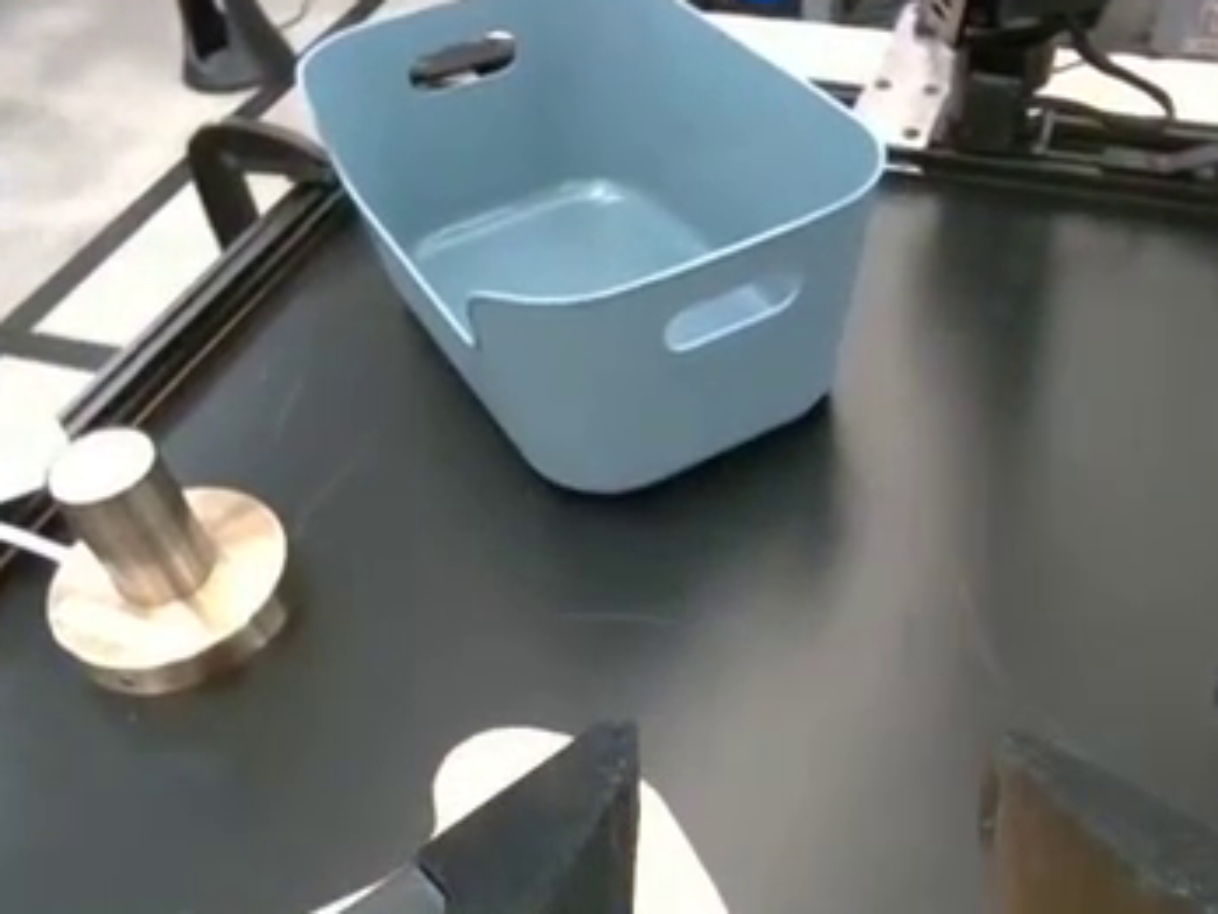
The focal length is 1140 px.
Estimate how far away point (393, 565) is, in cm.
51.1
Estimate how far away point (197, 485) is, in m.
0.551
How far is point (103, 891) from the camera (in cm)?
40.7
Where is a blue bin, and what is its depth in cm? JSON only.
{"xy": [607, 180], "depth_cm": 69.2}
